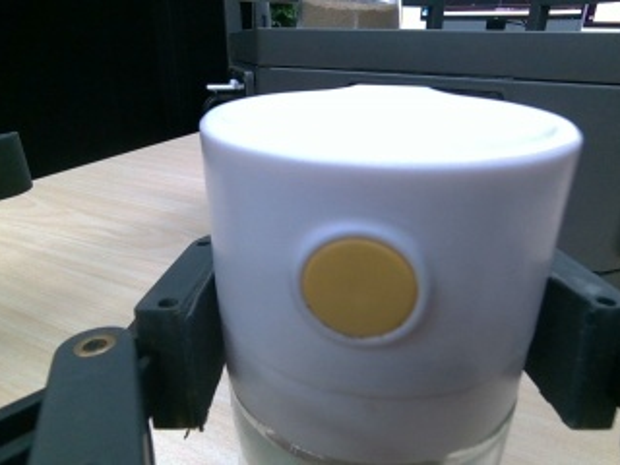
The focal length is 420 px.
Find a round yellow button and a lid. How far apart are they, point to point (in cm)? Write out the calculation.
Round yellow button: at (359, 289), depth ≈ 5.6 cm
Lid: at (372, 194), depth ≈ 5.1 cm
Gap across the image ≈ 1.2 cm
Depth gap = 5.6 - 5.1 = 0.5 cm
Straight-line distance = sqrt(gap across the image^2 + depth gap^2) = sqrt(1.2^2 + 0.5^2) = 1.3 cm
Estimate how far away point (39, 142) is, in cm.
125.8
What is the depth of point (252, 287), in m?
0.06
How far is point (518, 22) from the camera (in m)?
1.68
